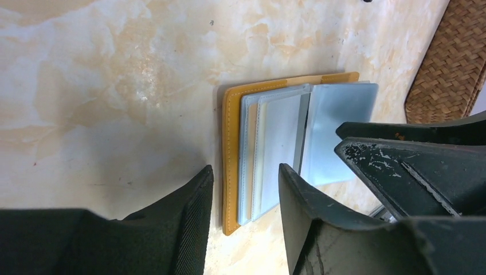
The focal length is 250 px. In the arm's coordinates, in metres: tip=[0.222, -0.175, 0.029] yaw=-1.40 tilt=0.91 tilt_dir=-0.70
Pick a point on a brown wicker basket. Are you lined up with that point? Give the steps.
Brown wicker basket: at (451, 74)
Where the gripper would land if it went straight down: (234, 164)
Offset right in the picture ≈ 0.423 m
Offset up in the picture ≈ 0.034 m
Picture right, in the arm's axes = (cos(yaw), sin(yaw)) = (cos(-1.40), sin(-1.40)) = (0.170, -0.985)
Picture up, in the arm's axes = (-sin(yaw), cos(yaw)) = (0.985, 0.170)
Move = offset right · picture right + offset up · picture up = 0.423 · (0.170, -0.985) + 0.034 · (0.985, 0.170) = (0.105, -0.411) m
New position = tip + move = (0.222, -0.175) + (0.105, -0.411) = (0.327, -0.586) m
Distance to move = √(0.105² + (-0.411)²) = 0.424 m
Lined up (within 0.02 m)? 0.424 ≥ 0.02, so no
